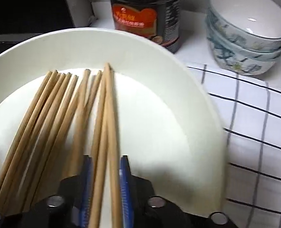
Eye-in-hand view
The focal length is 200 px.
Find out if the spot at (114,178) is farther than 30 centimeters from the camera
No.
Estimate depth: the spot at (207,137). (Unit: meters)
0.16 meters.
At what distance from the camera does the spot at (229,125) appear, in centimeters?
23 centimeters.
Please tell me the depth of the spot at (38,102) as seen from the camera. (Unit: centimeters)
22 centimeters.
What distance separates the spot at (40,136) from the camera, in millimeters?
198 millimeters.
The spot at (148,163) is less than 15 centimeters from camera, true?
No.
